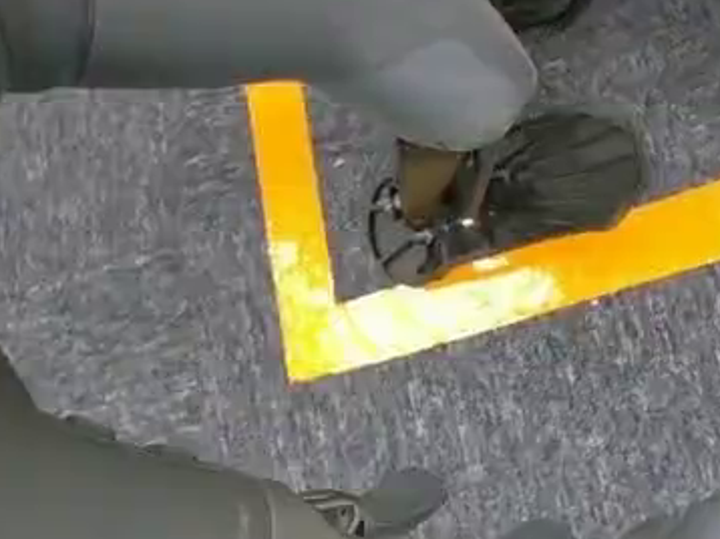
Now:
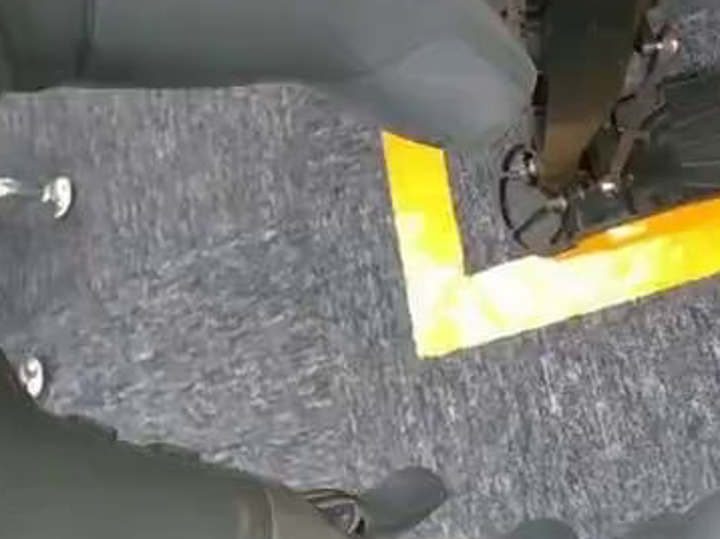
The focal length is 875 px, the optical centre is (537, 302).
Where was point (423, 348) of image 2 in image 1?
[294, 374]
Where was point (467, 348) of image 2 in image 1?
[336, 374]
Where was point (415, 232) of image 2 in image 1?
[288, 260]
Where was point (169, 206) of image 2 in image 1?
[40, 229]
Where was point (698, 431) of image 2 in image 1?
[553, 453]
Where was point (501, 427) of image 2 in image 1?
[369, 450]
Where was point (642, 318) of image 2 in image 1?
[503, 346]
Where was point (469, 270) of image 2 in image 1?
[339, 298]
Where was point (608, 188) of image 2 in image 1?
[468, 223]
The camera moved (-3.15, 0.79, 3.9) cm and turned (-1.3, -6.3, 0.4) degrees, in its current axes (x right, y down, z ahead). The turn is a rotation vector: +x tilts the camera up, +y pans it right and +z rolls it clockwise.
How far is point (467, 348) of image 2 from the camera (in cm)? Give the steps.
Same point in image 1: (336, 374)
Lens distortion: small
Without the rotation = (336, 374) rotated by (1.3, 6.3, -0.4) degrees = (436, 354)
Parallax in x = 436 - 467 = -31 px
Pixels from centre = 436 - 537 = -101 px
Depth = (focal length × move right - pixels from centre × move ahead) / parallax = (875 × (-3.15) - (-101) × 3.9) / (-31) = (-2756.25 - (-393.9)) / (-31) = -2362.35 / (-31) = 76.2 cm
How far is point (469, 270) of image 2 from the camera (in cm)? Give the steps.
Same point in image 1: (339, 298)
Lens distortion: small
Without the rotation = (339, 298) rotated by (1.3, 6.3, -0.4) degrees = (438, 279)
Parallax in x = 438 - 469 = -31 px
Pixels from centre = 438 - 537 = -99 px
Depth = (focal length × move right - pixels from centre × move ahead) / parallax = (875 × (-3.15) - (-99) × 3.9) / (-31) = (-2756.25 - (-386.1)) / (-31) = -2370.15 / (-31) = 76.5 cm
